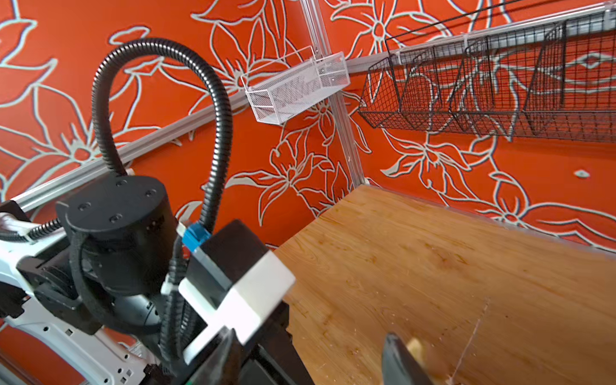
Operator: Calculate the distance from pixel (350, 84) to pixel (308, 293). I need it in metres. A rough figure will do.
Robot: 0.54 meters
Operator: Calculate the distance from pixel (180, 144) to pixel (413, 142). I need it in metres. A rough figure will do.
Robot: 0.62 meters
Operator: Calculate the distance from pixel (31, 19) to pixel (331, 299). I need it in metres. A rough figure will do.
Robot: 0.79 meters
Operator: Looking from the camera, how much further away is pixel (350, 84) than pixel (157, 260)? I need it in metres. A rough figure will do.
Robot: 0.60 meters
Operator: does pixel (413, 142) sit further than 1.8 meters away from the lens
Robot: no
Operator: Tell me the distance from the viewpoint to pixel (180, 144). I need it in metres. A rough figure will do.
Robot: 0.72 meters
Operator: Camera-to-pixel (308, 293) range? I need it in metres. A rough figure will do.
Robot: 0.69 meters
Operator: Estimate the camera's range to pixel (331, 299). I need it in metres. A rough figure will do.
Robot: 0.66 meters
